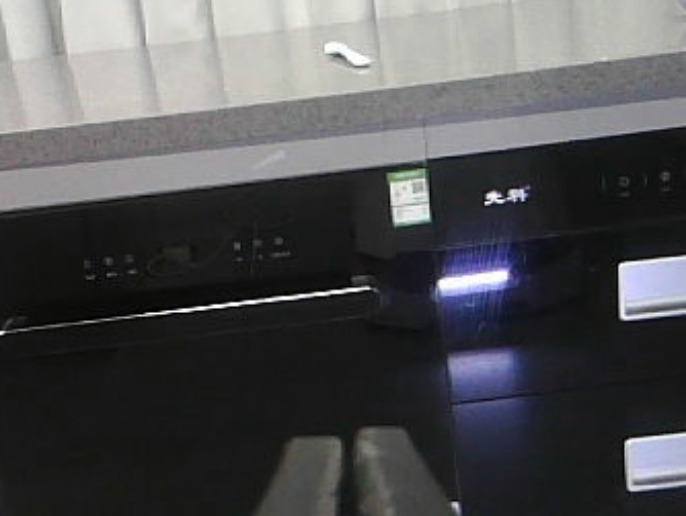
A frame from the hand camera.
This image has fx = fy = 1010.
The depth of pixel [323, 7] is 1699 millimetres.
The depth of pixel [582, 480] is 1295 millimetres.
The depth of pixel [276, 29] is 1719 millimetres.
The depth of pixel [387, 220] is 1171 millimetres.
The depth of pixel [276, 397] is 1236 millimetres.
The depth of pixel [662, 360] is 1242 millimetres.
